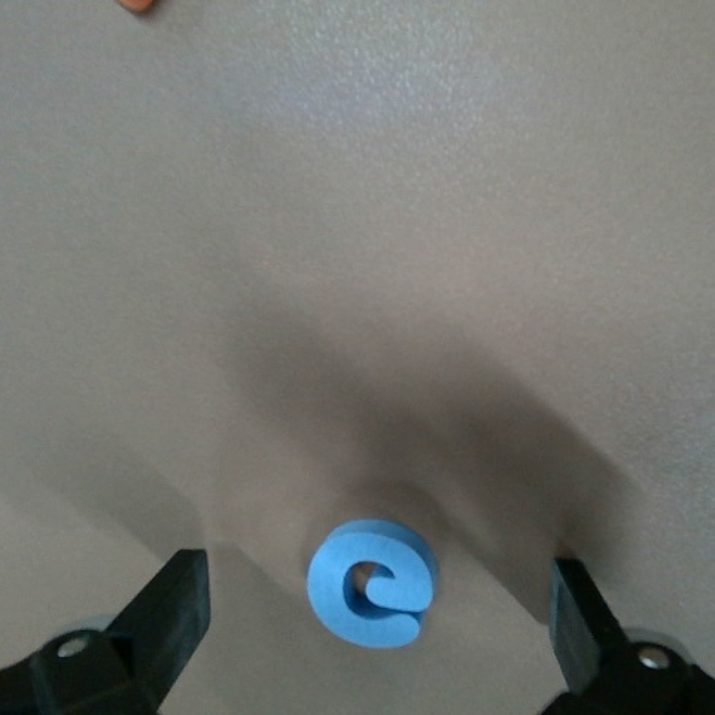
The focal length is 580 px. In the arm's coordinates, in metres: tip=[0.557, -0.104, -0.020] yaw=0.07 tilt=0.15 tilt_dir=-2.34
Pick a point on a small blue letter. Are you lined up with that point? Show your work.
Small blue letter: at (379, 618)
Spot straight below the gripper: (379, 582)
Error right in the picture ~ 0.003 m
Error up in the picture ~ 0.002 m
Picture right, in the arm's axes = (cos(yaw), sin(yaw)) = (cos(0.07), sin(0.07)) = (0.998, 0.070)
Picture up, in the arm's axes = (-sin(yaw), cos(yaw)) = (-0.070, 0.998)
Move = error right * picture right + error up * picture up = 0.003 * (0.998, 0.070) + 0.002 * (-0.070, 0.998) = (0.003, 0.002) m
New position = tip + move = (0.557, -0.104) + (0.003, 0.002) = (0.560, -0.102) m
Length of the move = sqrt(0.003**2 + 0.002**2) = 0.004 m
Lined up (within 0.02 m)? 0.004 < 0.02, so yes
